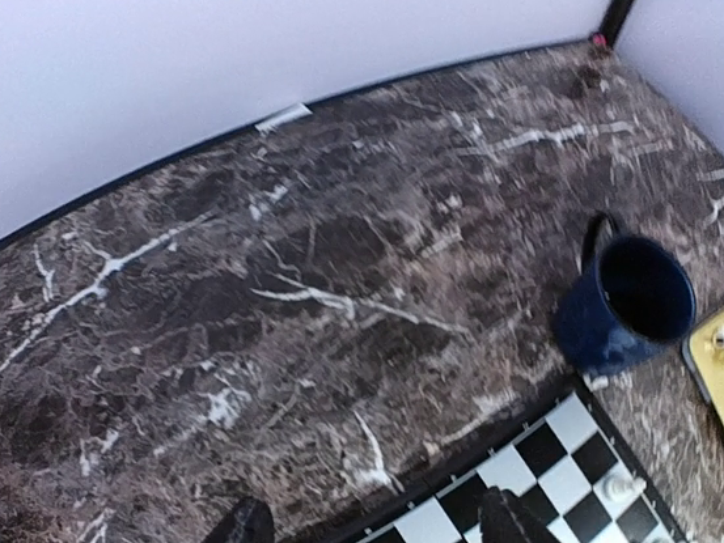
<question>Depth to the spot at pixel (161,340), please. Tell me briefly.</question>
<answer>The spot at pixel (161,340) lies at roughly 0.320 metres from the camera.</answer>
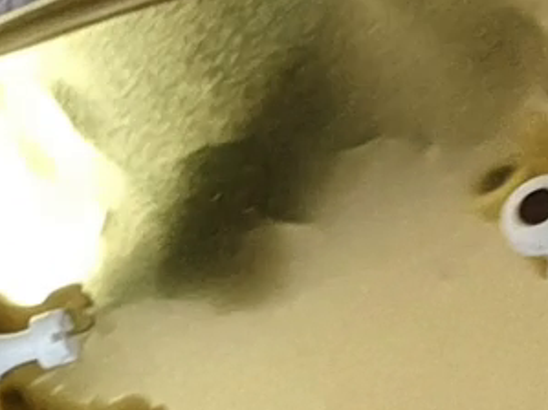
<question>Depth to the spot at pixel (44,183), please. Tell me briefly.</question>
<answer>The spot at pixel (44,183) lies at roughly 0.115 metres from the camera.</answer>
